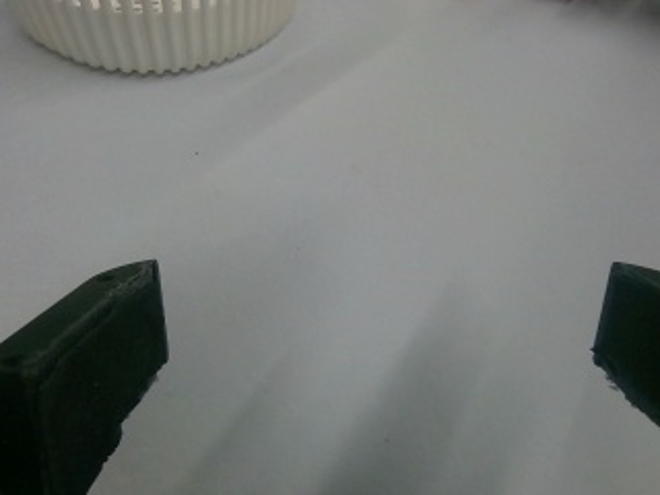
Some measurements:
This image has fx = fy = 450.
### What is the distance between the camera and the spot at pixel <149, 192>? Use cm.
~17.1cm.

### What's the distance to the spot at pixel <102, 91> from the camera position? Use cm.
~20.2cm.

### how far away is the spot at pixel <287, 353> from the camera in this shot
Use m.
~0.140m.

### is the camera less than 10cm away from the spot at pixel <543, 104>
No.

